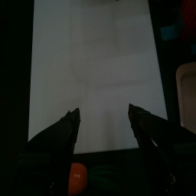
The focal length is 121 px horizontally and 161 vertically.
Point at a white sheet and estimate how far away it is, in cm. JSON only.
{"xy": [92, 69], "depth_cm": 24.3}
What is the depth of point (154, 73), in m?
0.224
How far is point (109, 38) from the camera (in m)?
0.251
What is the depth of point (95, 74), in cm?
24.0
